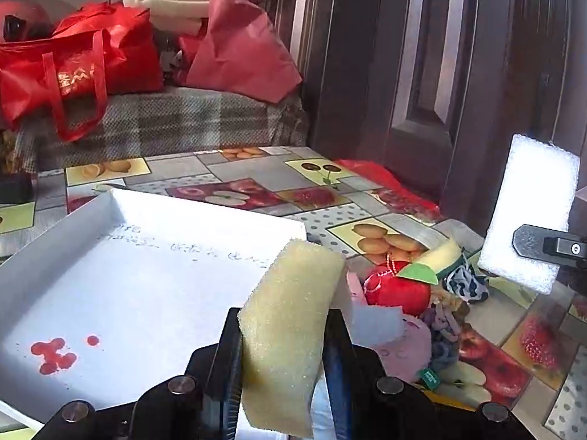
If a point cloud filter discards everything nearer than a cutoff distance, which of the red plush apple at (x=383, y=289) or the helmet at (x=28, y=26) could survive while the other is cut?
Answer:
the helmet
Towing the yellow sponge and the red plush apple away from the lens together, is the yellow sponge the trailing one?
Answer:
yes
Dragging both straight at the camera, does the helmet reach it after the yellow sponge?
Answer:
yes
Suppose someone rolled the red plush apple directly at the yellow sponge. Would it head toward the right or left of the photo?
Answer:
left
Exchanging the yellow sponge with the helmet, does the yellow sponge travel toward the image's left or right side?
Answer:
left
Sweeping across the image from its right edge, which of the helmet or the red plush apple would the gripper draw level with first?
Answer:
the red plush apple
